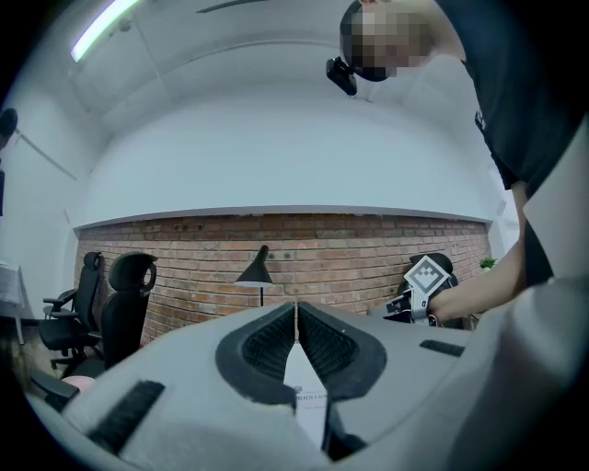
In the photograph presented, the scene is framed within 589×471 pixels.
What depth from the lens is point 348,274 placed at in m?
0.715

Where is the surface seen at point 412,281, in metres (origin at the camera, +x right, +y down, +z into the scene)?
(0.236, 0.096, 0.219)

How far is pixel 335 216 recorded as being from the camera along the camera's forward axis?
812 millimetres

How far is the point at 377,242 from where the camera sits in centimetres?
77.5

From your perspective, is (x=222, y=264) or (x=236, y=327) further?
(x=222, y=264)

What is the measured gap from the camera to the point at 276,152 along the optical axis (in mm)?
762

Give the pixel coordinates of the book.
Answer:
(310,405)

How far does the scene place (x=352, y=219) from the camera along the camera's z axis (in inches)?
31.92

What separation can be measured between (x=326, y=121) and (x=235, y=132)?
68.6 centimetres

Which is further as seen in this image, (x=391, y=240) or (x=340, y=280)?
(x=391, y=240)

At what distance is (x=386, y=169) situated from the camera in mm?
771

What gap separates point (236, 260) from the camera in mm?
716

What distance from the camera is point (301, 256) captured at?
0.737 m

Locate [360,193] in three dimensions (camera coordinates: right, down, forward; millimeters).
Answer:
(360, -222, 703)

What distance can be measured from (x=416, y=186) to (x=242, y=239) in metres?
1.198

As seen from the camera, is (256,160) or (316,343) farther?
(256,160)

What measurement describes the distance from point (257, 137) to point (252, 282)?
893 mm

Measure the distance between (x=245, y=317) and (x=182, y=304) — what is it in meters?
0.900
